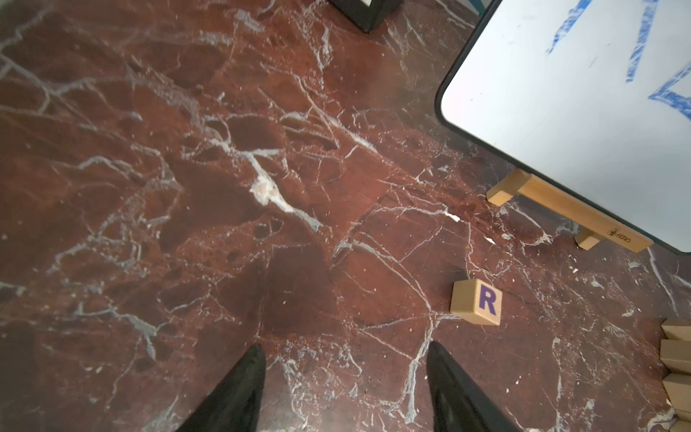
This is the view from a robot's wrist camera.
Give me the depth of the surface at (503, 326).
I'd say 247 mm.

Give me the depth of the surface at (468, 319).
I'd say 229 mm.

Give me the depth of the surface at (406, 84).
I'd say 310 mm.

Give me the depth of the surface at (80, 97).
I'd say 178 mm.

Give me the depth of the surface at (262, 123).
I'd say 224 mm.

